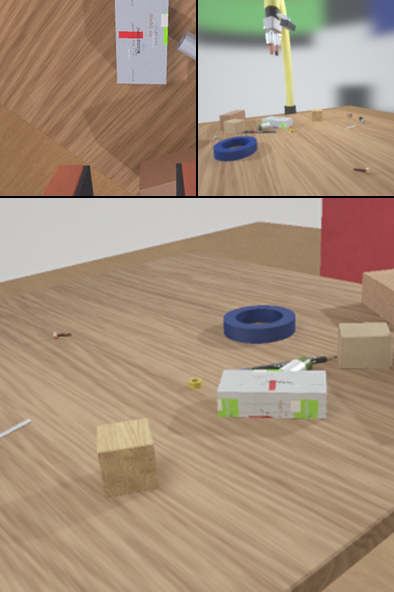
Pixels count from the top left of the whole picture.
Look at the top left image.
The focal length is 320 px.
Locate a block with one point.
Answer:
(164, 176)

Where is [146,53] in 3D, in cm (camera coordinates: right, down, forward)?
(5.6, -5.2, 36.8)

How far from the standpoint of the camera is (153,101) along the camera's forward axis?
42.8 cm

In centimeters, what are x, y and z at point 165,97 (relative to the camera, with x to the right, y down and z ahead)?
(9.0, 0.0, 42.2)

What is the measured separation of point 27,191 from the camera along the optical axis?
166.8cm

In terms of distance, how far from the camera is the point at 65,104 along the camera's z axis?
45.2 centimetres

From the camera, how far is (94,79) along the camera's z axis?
0.429 metres

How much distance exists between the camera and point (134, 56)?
1.221 ft

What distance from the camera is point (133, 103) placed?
1.421ft

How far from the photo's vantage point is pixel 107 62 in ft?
1.367

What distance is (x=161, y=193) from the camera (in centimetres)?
40.8

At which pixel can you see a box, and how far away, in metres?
(141, 29), 0.358 metres
